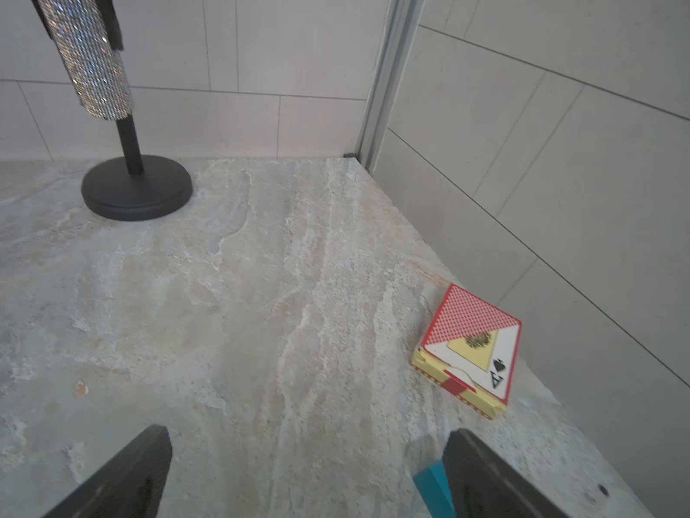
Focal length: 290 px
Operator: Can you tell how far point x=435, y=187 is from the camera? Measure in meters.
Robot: roughly 0.421 meters
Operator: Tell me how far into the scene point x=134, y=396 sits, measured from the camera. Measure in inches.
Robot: roughly 7.0 inches
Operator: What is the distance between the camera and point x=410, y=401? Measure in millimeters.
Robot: roughly 221 millimeters
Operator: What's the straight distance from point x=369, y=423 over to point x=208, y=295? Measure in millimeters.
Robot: roughly 164 millimeters
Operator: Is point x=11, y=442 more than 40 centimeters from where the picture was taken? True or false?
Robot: false
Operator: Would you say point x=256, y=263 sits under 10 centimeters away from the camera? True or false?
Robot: false
